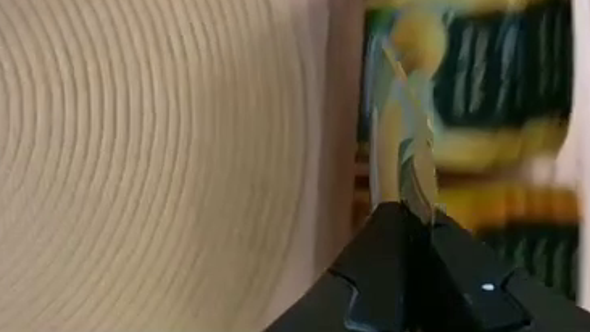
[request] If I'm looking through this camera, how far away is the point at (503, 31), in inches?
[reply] 7 in.
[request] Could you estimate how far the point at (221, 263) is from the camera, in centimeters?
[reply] 24 cm.
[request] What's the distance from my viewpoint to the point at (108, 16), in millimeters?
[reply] 235 mm.
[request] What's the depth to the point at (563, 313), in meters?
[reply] 0.06 m.
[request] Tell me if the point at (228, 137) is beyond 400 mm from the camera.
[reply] No.
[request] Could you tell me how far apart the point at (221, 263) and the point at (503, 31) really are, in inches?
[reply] 6 in.
